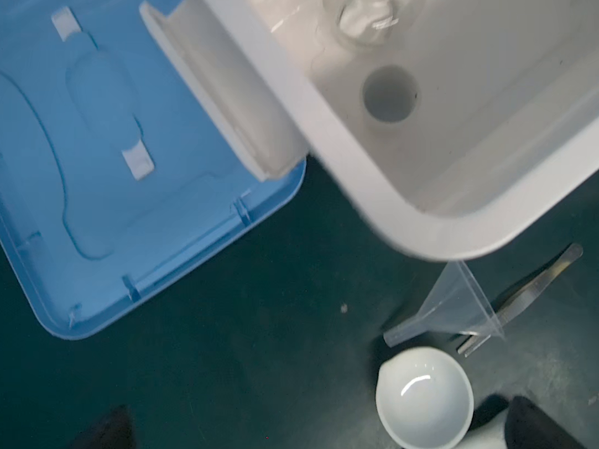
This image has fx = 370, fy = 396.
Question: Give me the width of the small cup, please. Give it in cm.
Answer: 4.5 cm

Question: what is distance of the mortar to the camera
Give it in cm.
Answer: 26.6 cm

